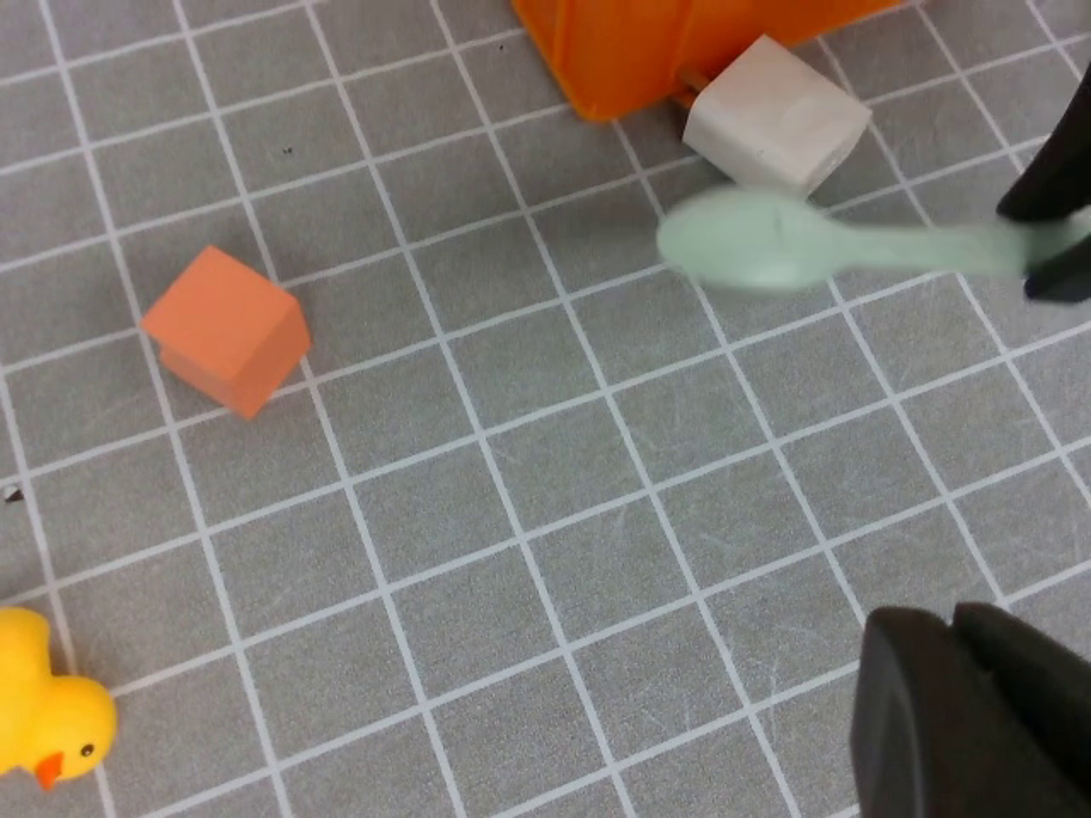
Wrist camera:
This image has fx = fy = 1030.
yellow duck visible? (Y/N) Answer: Y
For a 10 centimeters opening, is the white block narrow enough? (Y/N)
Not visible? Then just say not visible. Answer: Y
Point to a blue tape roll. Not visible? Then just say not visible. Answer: not visible
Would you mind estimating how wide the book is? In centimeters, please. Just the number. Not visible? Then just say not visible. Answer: not visible
